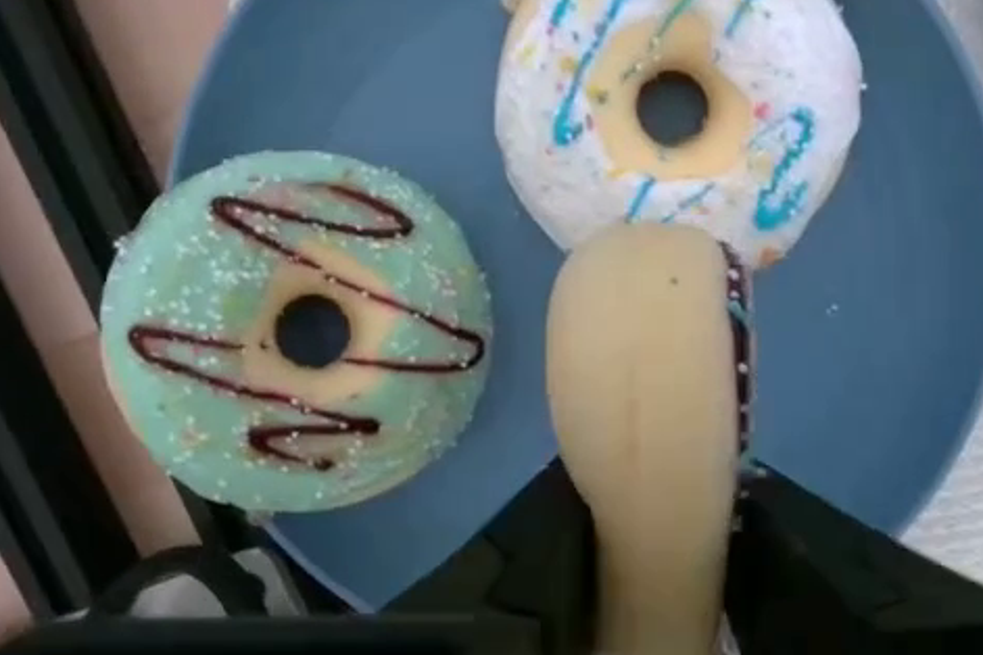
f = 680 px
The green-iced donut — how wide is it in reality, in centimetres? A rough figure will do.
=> Around 8 centimetres across.
